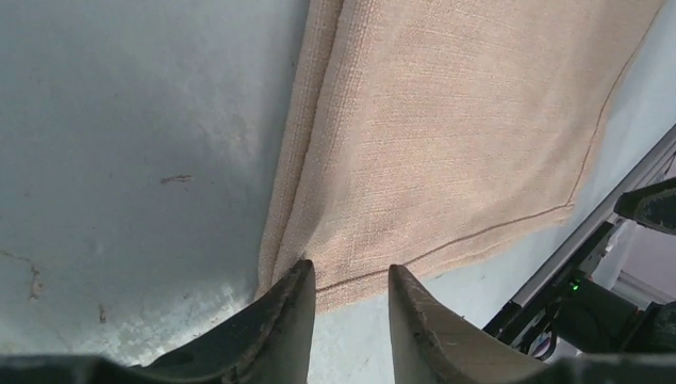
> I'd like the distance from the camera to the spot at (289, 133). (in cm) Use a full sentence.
The depth of the spot at (289, 133) is 12.4 cm.
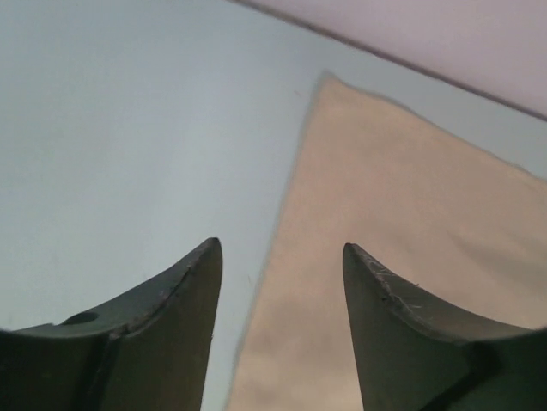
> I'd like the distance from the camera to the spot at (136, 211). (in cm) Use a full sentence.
The depth of the spot at (136, 211) is 26.5 cm.
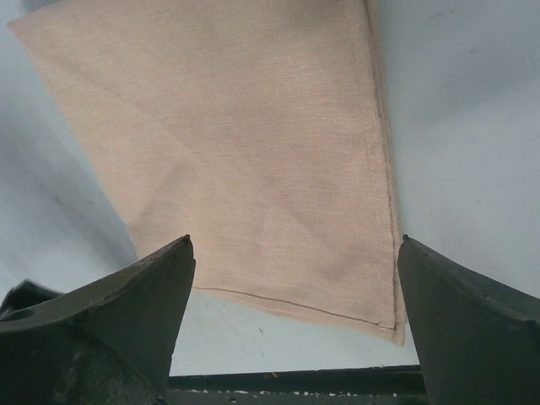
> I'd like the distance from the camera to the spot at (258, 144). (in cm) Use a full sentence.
The depth of the spot at (258, 144) is 23.1 cm.
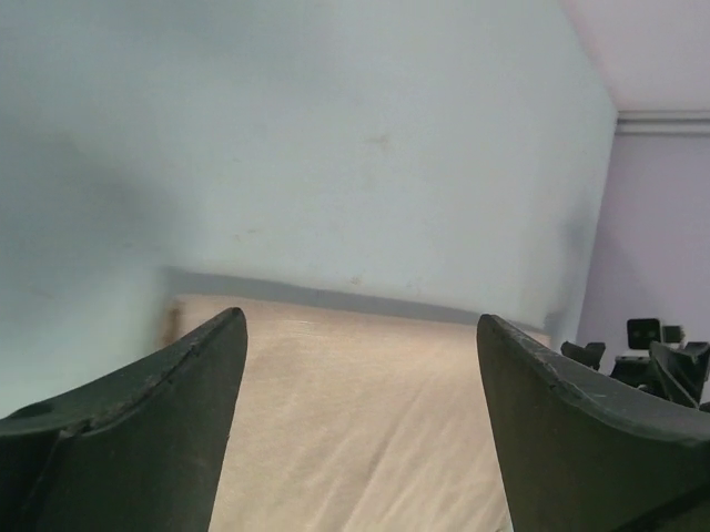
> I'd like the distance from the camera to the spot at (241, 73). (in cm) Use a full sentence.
The depth of the spot at (241, 73) is 16.9 cm.
